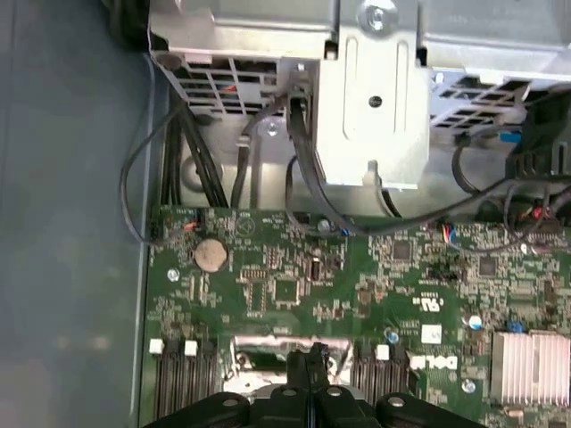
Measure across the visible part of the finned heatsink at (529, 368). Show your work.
Physical span: about 4.4 cm
Edges: (529, 403), (531, 334)
Span in the image = sqrt((531 - 529)^2 + (403 - 334)^2) = 69 px
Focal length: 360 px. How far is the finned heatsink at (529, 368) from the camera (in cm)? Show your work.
Depth = focal length * physical span / span in the image = 360 * 4.4 / 69 = 23.0 cm
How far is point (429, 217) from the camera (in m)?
0.222
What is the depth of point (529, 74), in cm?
15.5
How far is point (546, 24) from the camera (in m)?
0.152
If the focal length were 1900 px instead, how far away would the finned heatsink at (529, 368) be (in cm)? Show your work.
Depth = focal length * physical span / span in the image = 1900 * 4.4 / 69 = 121.2 cm
